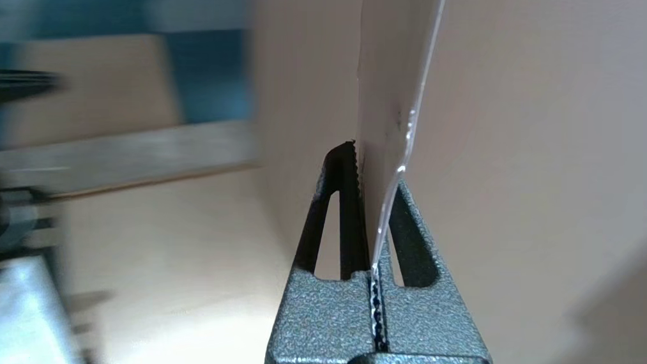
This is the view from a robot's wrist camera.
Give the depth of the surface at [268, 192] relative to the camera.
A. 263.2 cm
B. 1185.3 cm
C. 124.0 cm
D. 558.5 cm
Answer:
C
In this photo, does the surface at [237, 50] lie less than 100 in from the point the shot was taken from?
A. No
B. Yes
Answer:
B
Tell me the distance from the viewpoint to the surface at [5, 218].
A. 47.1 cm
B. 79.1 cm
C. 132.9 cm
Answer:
A
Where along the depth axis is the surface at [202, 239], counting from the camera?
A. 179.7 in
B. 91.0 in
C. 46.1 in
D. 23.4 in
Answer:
C
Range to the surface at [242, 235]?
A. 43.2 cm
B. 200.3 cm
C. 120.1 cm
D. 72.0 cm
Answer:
C
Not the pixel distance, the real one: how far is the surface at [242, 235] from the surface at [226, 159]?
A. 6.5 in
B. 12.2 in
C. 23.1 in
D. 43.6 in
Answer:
B
